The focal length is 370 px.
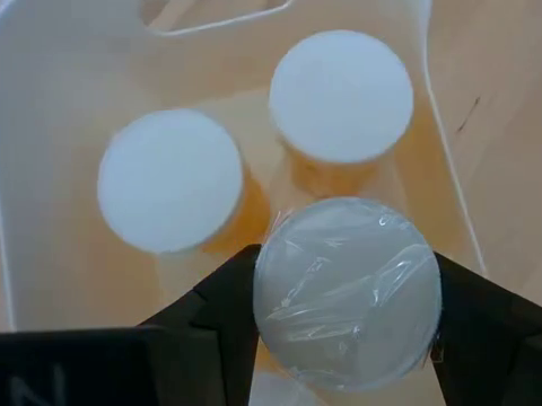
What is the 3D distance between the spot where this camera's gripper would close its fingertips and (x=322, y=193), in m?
0.062

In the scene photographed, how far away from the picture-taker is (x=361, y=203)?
0.089m

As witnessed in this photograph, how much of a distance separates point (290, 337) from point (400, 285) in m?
0.028

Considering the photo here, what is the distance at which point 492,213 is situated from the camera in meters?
0.167

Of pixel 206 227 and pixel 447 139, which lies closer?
pixel 206 227

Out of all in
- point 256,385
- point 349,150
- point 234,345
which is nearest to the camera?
point 234,345

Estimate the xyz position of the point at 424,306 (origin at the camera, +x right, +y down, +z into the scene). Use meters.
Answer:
(0.035, 0.024, 0.081)

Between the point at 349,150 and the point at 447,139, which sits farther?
the point at 447,139

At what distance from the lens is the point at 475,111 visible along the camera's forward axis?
0.578 feet

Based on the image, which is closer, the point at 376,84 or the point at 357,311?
the point at 357,311

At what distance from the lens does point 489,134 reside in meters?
0.173

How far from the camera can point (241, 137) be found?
187 millimetres

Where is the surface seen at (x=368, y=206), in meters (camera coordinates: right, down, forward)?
(0.024, 0.001, 0.089)

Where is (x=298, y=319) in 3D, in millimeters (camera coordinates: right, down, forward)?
(7, 27, 84)

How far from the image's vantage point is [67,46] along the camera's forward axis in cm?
13.8

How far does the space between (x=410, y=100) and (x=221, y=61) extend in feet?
0.353

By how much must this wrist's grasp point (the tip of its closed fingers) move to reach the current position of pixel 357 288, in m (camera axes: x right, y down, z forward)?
(-0.002, 0.000, -0.024)

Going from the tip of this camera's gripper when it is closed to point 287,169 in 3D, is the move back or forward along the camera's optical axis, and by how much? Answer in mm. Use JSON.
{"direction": "forward", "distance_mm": 73}

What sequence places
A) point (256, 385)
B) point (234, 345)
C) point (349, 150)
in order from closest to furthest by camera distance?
point (234, 345), point (349, 150), point (256, 385)

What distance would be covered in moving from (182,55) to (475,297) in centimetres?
15.9

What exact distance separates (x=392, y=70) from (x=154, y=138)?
0.246 feet

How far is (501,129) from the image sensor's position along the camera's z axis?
173 mm

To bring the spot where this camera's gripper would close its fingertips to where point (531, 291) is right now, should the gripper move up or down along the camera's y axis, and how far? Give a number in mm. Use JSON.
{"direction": "down", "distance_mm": 22}

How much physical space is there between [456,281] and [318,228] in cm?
3.4

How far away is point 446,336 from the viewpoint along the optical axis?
0.081 m

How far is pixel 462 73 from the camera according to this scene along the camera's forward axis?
180 mm
